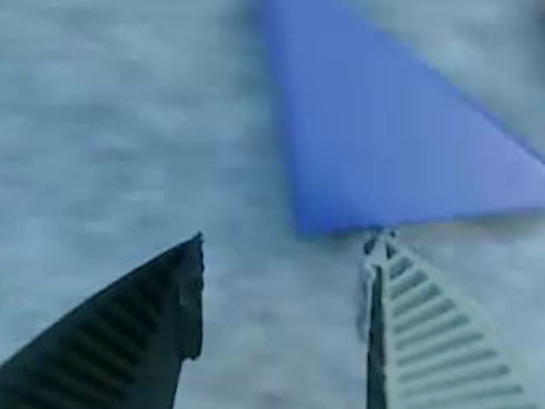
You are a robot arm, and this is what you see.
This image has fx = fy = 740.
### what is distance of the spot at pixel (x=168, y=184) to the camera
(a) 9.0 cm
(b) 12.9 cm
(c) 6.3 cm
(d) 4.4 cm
b

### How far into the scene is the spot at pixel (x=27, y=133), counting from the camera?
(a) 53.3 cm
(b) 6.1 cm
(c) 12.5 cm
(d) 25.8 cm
c

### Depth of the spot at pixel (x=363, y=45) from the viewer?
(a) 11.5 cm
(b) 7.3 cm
a

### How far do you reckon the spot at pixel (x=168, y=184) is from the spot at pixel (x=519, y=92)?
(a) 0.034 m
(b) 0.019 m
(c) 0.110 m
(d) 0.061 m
d

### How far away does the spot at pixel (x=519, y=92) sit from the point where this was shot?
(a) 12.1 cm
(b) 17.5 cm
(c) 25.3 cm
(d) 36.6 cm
a

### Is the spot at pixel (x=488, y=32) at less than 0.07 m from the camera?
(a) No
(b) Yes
a

